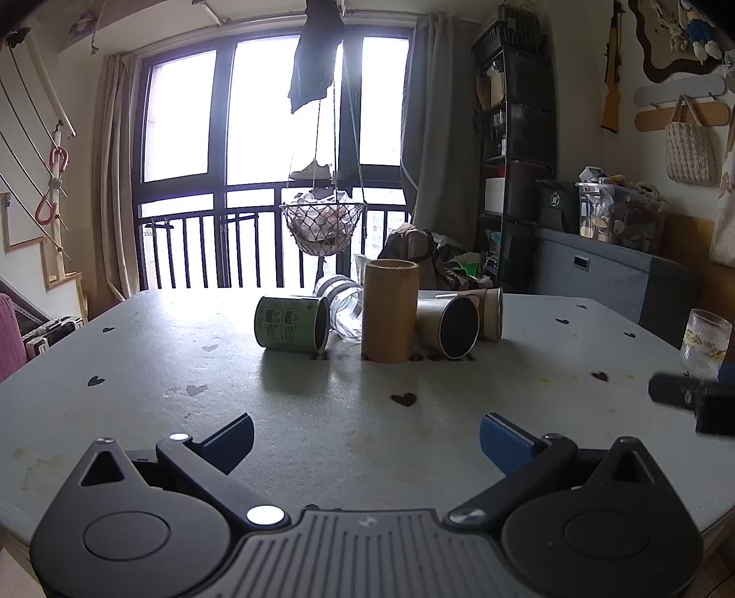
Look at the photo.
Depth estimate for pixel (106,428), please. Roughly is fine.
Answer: 26 centimetres
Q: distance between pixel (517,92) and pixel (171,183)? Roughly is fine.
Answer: 217 centimetres
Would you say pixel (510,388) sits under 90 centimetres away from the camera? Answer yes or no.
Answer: yes
